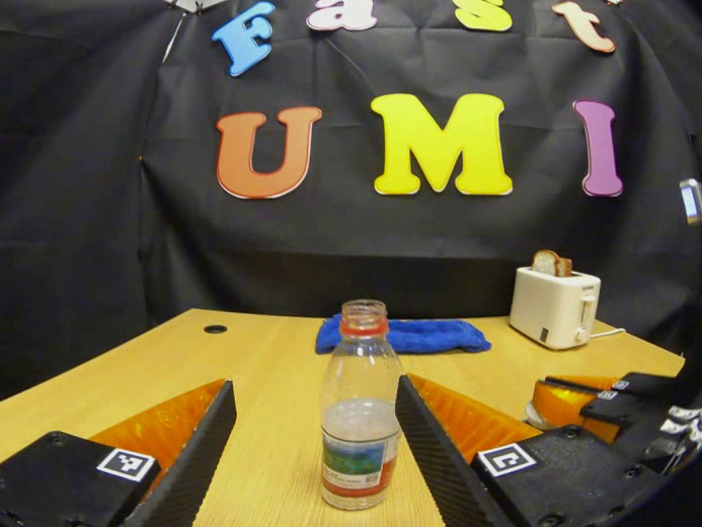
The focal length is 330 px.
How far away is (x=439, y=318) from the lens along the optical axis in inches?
30.87

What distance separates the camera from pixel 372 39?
2.354 ft

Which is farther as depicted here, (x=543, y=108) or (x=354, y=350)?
(x=543, y=108)

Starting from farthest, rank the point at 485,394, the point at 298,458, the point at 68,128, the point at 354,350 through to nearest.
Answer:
the point at 68,128 → the point at 485,394 → the point at 298,458 → the point at 354,350

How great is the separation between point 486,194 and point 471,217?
7.7cm

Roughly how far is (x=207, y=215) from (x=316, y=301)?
40.2cm

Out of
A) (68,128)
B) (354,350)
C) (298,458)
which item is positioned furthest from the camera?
(68,128)

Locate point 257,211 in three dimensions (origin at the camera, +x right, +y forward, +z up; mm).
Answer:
(-241, 806, 154)

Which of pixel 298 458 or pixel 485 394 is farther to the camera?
pixel 485 394

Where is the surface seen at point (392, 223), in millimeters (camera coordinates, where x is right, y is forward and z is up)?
(100, 759, 107)

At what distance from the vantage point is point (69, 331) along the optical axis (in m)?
0.61

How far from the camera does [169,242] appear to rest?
85.1cm

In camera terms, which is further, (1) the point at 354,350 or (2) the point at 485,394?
(2) the point at 485,394

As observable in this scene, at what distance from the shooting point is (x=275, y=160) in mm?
798

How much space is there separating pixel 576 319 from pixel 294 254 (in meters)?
0.67

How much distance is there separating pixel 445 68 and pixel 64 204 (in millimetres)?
1112

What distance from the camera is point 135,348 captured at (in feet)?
1.72

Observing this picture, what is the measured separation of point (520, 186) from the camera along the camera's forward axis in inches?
28.54

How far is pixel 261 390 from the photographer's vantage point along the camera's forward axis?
0.45 m

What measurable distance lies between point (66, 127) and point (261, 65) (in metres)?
0.62

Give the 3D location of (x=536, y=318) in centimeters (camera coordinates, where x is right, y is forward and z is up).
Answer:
(39.0, 59.0, -13.2)

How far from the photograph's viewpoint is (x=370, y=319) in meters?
0.18

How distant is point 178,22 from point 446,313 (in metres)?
1.53
